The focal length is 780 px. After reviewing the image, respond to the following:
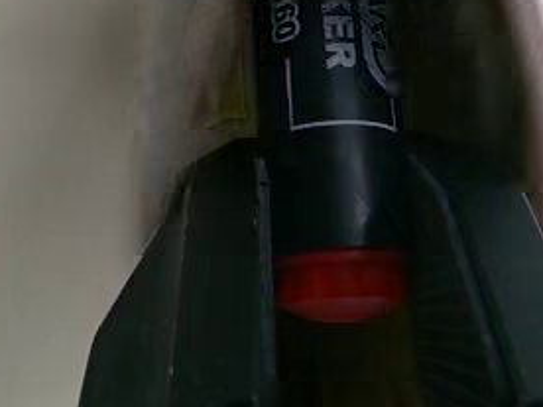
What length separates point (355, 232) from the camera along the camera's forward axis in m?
0.085

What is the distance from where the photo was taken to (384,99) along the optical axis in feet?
0.290

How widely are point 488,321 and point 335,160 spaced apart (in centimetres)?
2.7

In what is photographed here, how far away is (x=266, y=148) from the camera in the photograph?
0.090m

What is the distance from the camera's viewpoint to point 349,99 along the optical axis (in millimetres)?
87

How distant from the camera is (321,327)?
9.4 cm

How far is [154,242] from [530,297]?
0.034 m

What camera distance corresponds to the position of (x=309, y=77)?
0.088 m

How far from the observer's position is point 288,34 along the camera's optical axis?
8.9 centimetres

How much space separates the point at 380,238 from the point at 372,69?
0.019m

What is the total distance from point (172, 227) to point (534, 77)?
45mm

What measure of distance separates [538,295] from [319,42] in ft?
0.123

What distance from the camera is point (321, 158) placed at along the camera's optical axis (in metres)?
0.087

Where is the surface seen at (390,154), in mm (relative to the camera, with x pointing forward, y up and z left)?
(87, 6, -13)

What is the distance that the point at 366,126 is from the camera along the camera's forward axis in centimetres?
8.7

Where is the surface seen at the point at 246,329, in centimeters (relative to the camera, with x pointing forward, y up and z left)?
(6.5, -1.0, 0.2)

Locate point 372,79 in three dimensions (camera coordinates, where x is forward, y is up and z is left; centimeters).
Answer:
(8.8, 1.4, -1.2)
